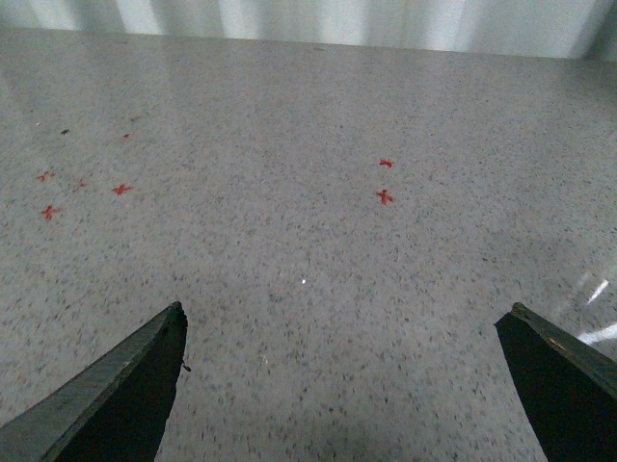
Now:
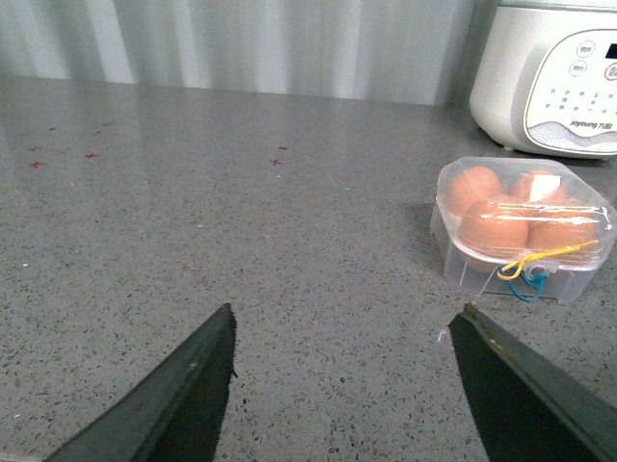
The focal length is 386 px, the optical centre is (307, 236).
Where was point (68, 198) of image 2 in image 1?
[99, 293]
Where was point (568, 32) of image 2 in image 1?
out of view
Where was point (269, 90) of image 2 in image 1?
[337, 41]
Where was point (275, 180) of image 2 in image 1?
[393, 238]
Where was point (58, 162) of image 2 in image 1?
[78, 205]
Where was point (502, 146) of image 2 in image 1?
out of view
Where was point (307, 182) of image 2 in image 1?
[442, 242]
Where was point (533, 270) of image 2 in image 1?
out of view
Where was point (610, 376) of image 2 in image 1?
out of view
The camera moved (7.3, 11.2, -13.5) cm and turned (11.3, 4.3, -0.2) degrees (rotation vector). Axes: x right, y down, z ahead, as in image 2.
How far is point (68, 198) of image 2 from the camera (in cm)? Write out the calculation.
Match in image 1: (99, 293)
Lens distortion: small
Without the rotation = (99, 293) rotated by (-11.3, -4.3, 0.2) degrees = (47, 378)
Parallax in y = 378 - 198 = 180 px
Pixels from centre = 378 - 236 = 142 px
Depth = (focal length * move down - pixels from centre * move ahead) / parallax = (386 * 11.2 - 142 * (-13.5)) / 180 = (4323.2 - (-1917)) / 180 = 6240.2 / 180 = 34.7 cm
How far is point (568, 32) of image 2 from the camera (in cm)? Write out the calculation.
Match in image 1: out of view, so can't triangulate
Depth: about 40.9 cm
